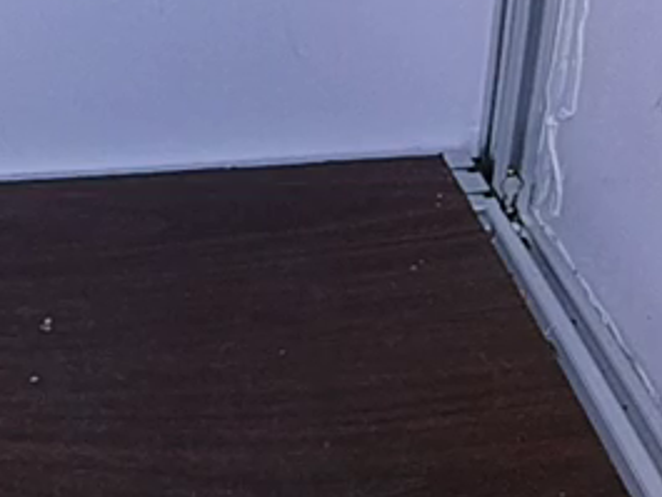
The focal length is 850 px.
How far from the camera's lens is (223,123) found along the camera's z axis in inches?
19.54

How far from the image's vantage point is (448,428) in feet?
1.085

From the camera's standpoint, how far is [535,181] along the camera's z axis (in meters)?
0.486

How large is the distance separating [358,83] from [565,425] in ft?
0.824

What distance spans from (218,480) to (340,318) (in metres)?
0.108

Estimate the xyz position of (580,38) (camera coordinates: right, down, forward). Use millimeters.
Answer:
(133, -110, 428)

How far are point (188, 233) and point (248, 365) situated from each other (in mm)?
103

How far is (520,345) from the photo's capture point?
373mm

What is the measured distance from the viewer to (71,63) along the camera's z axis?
457 mm

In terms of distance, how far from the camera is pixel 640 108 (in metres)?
0.389

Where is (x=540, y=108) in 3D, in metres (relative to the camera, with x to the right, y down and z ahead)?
(0.121, -0.079, 0.473)

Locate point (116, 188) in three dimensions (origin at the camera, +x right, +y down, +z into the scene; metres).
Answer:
(-0.121, -0.033, 0.469)

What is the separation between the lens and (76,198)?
1.504 feet

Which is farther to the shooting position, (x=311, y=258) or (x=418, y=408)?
(x=311, y=258)

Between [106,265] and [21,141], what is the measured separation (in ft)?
0.399

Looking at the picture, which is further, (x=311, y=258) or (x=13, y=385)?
(x=311, y=258)

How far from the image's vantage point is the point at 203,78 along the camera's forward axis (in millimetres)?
478

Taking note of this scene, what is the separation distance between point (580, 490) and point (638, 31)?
0.217m

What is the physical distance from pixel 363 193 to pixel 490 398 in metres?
0.167

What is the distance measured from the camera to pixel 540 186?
484 millimetres
